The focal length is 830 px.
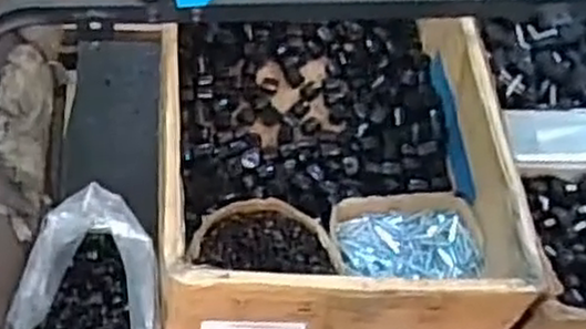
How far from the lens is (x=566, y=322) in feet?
2.723

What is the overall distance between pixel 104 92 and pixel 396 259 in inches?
17.82

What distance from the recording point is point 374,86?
1.104 meters

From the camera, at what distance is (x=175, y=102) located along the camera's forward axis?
2.810ft

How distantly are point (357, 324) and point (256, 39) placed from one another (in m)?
0.468

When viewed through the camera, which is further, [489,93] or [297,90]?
[297,90]

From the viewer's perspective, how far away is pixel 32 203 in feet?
2.579

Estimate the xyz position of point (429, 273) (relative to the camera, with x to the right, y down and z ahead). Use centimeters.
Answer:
(13.7, 11.3, 90.1)

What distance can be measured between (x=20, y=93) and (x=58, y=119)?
11.52 inches

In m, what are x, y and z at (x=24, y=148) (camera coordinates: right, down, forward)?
(-0.268, -0.016, 0.808)

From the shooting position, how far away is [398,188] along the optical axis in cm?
101.6

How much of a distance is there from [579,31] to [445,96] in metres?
0.272

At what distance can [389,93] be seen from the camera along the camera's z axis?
3.588ft

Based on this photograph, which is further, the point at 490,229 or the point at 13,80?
the point at 490,229

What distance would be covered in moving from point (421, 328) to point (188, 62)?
45.7 cm

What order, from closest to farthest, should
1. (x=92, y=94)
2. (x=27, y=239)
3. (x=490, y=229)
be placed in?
(x=27, y=239)
(x=490, y=229)
(x=92, y=94)

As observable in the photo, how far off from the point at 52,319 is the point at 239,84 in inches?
16.43

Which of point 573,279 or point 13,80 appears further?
point 573,279

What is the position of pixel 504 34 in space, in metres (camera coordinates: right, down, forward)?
(0.271, -0.169, 1.180)

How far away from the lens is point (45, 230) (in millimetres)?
765

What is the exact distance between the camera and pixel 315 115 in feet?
3.572

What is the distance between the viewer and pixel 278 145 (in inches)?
41.67

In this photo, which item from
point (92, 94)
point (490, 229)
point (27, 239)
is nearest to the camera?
point (27, 239)
